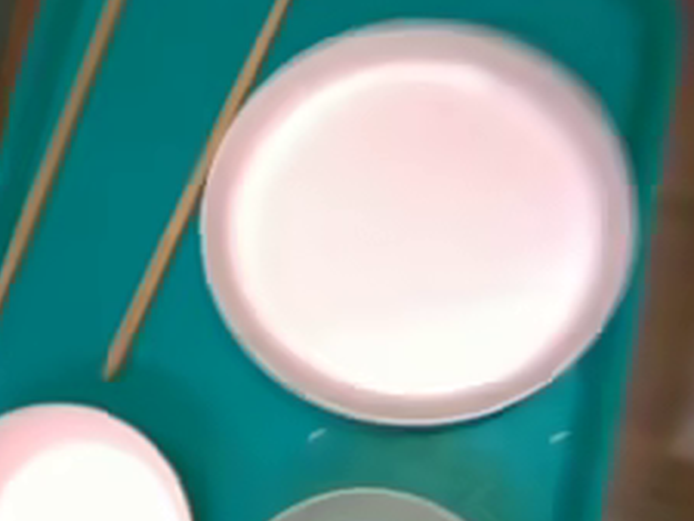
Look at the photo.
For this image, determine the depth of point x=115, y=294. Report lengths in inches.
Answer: That's 18.6 in.
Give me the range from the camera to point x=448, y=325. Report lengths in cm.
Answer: It's about 45.4 cm away.
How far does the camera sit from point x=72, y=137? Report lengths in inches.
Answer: Approximately 19.7 in.
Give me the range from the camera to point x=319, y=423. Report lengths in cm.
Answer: Roughly 44.9 cm from the viewpoint.
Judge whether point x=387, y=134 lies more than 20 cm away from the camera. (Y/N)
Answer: Y
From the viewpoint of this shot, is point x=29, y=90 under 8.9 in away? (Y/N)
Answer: N
